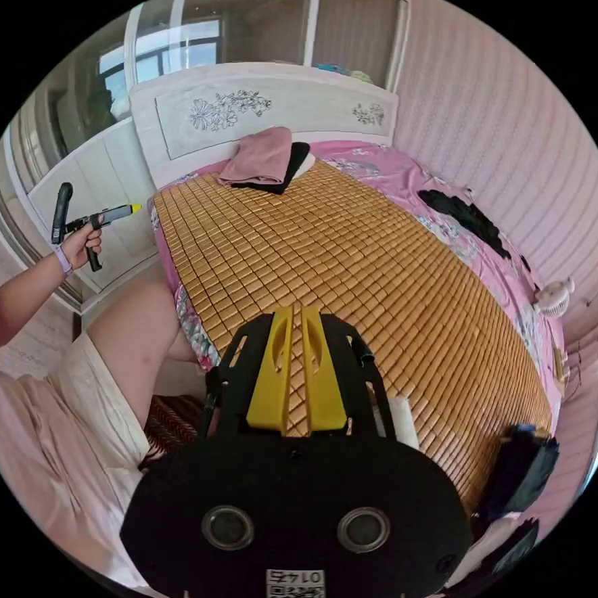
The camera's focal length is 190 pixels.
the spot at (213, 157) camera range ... 848 millimetres
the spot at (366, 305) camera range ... 493 millimetres
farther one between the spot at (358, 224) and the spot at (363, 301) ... The spot at (358, 224)
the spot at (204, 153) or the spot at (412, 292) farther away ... The spot at (204, 153)
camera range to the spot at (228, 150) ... 868 millimetres
